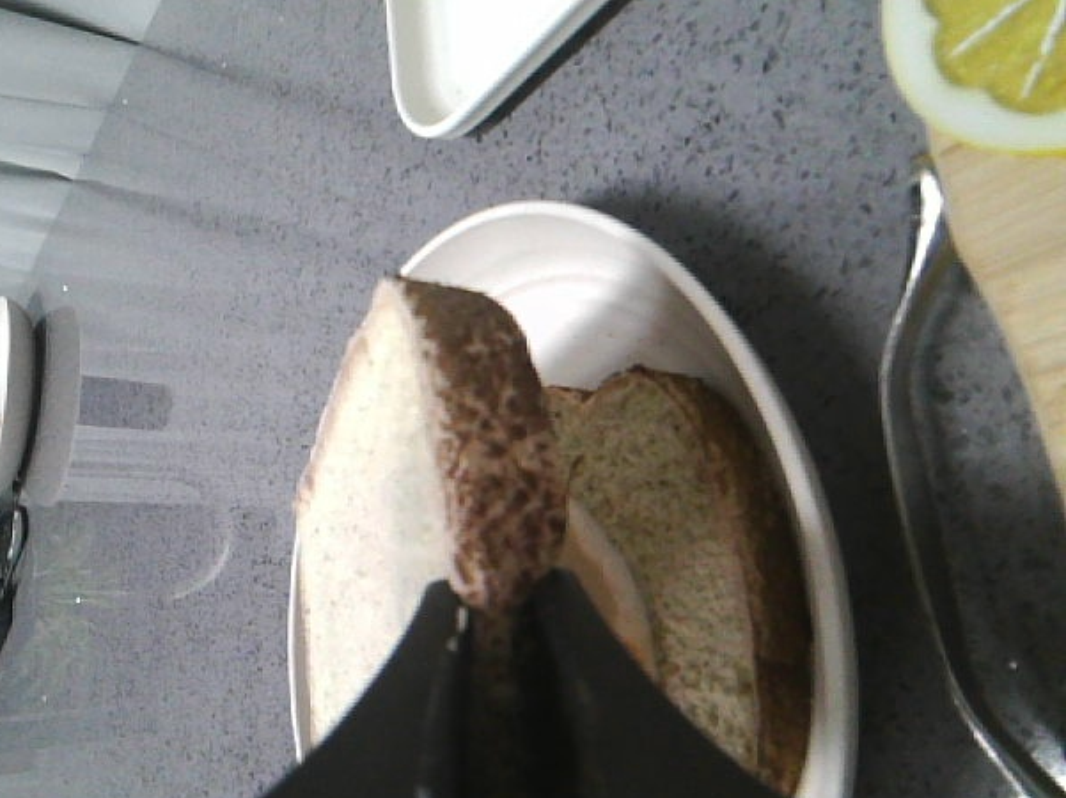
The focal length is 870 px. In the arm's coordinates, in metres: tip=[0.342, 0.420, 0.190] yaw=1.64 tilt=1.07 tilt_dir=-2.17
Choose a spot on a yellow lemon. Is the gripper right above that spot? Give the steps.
Yellow lemon: at (978, 64)
Where the gripper would land: (779, 628)
Error right in the image: about 0.043 m
Error up in the image: about 0.081 m
Image right, in the arm's axes = (cos(yaw), sin(yaw)) = (cos(1.64), sin(1.64)) = (-0.069, 0.998)
Image up, in the arm's axes = (-sin(yaw), cos(yaw)) = (-0.998, -0.069)
Move = error right * image right + error up * image up = 0.043 * (-0.069, 0.998) + 0.081 * (-0.998, -0.069) = (-0.084, 0.037) m
Goal = tip + move = (0.342, 0.420) + (-0.084, 0.037) = (0.258, 0.457) m
Distance to move = sqrt((-0.084)^2 + 0.037^2) = 0.092 m
Lined up (within 0.02 m)? 0.092 >= 0.02, so no
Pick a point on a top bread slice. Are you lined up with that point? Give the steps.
Top bread slice: at (669, 472)
Where the gripper would land: (779, 628)
Error right in the image: about -0.018 m
Error up in the image: about 0.028 m
Image right, in the arm's axes = (cos(yaw), sin(yaw)) = (cos(1.64), sin(1.64)) = (-0.069, 0.998)
Image up, in the arm's axes = (-sin(yaw), cos(yaw)) = (-0.998, -0.069)
Move = error right * image right + error up * image up = -0.018 * (-0.069, 0.998) + 0.028 * (-0.998, -0.069) = (-0.027, -0.020) m
Goal = tip + move = (0.342, 0.420) + (-0.027, -0.020) = (0.315, 0.400) m
Distance to move = sqrt((-0.027)^2 + (-0.020)^2) = 0.034 m
Lined up (within 0.02 m)? 0.034 >= 0.02, so no
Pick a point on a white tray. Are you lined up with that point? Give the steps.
White tray: at (465, 52)
Where the gripper would land: (779, 628)
Error right in the image: about -0.111 m
Error up in the image: about 0.175 m
Image right, in the arm's axes = (cos(yaw), sin(yaw)) = (cos(1.64), sin(1.64)) = (-0.069, 0.998)
Image up, in the arm's axes = (-sin(yaw), cos(yaw)) = (-0.998, -0.069)
Move = error right * image right + error up * image up = -0.111 * (-0.069, 0.998) + 0.175 * (-0.998, -0.069) = (-0.167, -0.123) m
Goal = tip + move = (0.342, 0.420) + (-0.167, -0.123) = (0.175, 0.297) m
Distance to move = sqrt((-0.167)^2 + (-0.123)^2) = 0.207 m
Lined up (within 0.02 m)? 0.207 >= 0.02, so no
